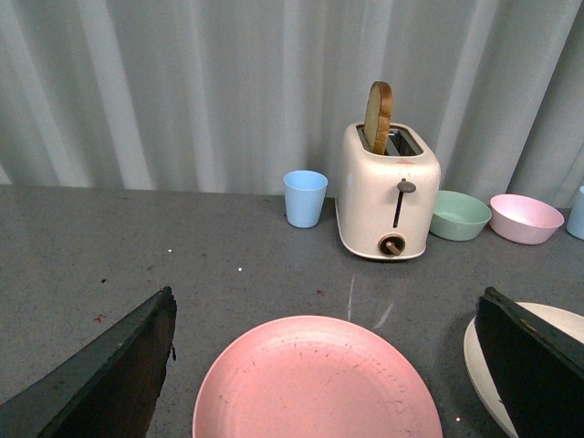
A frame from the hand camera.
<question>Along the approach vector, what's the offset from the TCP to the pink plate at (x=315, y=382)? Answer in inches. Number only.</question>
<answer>6.9</answer>
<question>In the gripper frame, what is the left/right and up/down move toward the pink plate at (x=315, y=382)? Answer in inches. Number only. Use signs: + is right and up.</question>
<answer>0.7, -10.8</answer>
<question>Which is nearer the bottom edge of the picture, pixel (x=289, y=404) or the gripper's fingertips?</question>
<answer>pixel (x=289, y=404)</answer>
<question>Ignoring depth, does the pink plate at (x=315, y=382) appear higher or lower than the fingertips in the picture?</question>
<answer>lower</answer>
